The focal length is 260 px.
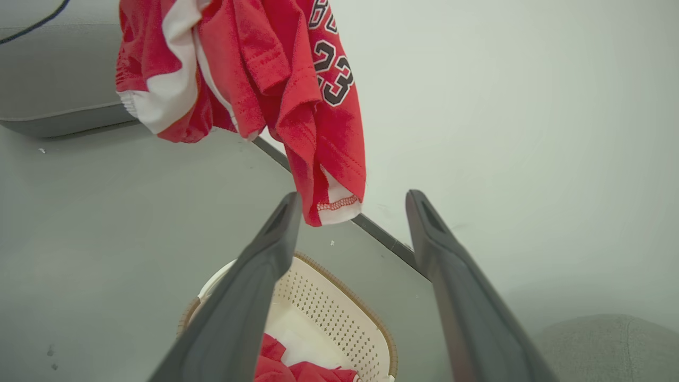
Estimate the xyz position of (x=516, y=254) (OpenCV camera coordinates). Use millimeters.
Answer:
(340, 127, 495)

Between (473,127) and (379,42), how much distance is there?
0.254 metres

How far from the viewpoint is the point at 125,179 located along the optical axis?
696mm

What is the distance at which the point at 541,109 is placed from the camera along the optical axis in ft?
1.294

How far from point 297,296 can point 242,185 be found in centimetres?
40.7

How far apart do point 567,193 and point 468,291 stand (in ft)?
1.566

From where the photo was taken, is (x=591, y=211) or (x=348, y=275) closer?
(x=591, y=211)

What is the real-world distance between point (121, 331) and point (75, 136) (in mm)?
681

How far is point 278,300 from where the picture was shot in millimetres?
530

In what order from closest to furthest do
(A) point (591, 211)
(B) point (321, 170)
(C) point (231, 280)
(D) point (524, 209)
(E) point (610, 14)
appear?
1. (C) point (231, 280)
2. (B) point (321, 170)
3. (E) point (610, 14)
4. (A) point (591, 211)
5. (D) point (524, 209)

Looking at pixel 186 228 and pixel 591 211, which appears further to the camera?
pixel 186 228

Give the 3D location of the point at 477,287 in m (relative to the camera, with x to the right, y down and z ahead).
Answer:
(0.035, 0.025, 0.065)

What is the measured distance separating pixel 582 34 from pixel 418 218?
44.2cm

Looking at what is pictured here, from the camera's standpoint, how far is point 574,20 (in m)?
0.334

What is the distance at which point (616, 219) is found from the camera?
37.6cm

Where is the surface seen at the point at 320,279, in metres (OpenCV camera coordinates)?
(-0.034, 0.163, 0.469)

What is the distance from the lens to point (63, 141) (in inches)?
29.16

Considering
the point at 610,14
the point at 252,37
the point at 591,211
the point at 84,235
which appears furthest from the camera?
the point at 84,235

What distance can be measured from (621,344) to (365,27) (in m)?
0.636

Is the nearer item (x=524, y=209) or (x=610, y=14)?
(x=610, y=14)

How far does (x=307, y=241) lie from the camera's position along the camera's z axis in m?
0.689

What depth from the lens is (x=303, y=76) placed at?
5.24 inches

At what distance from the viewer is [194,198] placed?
709 millimetres
